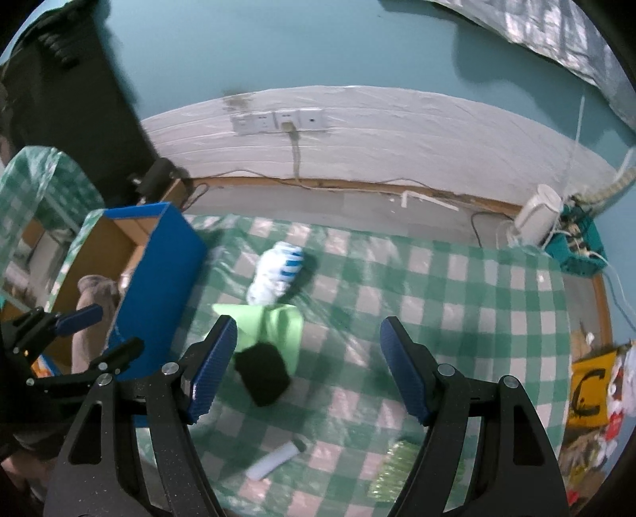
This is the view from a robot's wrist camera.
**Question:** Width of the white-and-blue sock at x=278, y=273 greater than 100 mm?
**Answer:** No.

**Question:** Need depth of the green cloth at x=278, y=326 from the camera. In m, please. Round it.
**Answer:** About 0.28 m.

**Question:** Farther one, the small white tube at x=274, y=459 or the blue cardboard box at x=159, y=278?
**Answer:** The blue cardboard box.

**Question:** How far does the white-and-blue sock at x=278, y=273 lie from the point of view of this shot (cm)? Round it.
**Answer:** About 29 cm.

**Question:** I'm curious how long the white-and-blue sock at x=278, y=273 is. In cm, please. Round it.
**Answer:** About 8 cm.

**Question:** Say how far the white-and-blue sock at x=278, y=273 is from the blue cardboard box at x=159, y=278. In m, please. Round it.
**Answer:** About 0.16 m.

